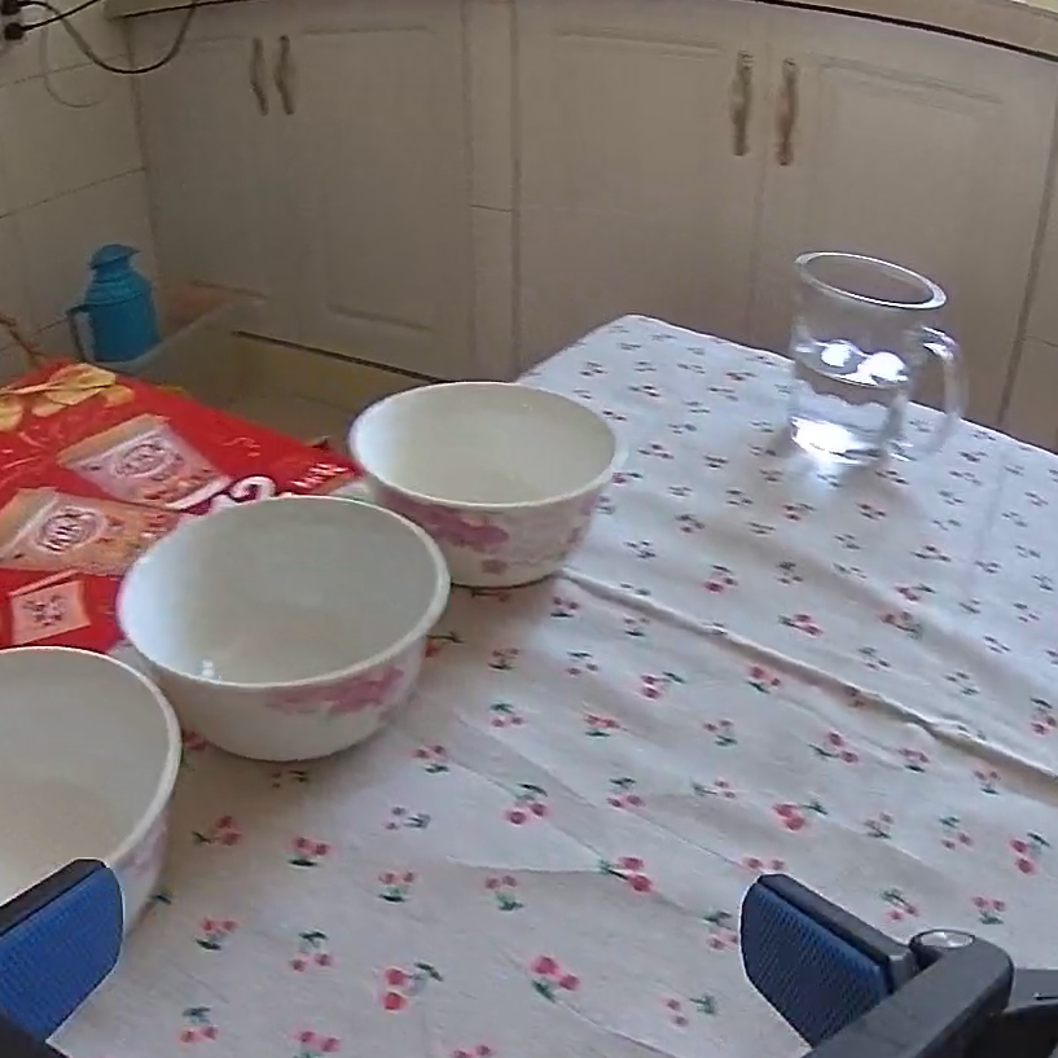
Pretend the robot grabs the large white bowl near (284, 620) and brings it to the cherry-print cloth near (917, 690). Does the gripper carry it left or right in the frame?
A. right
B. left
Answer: A
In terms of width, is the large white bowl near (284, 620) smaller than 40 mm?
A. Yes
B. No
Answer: B
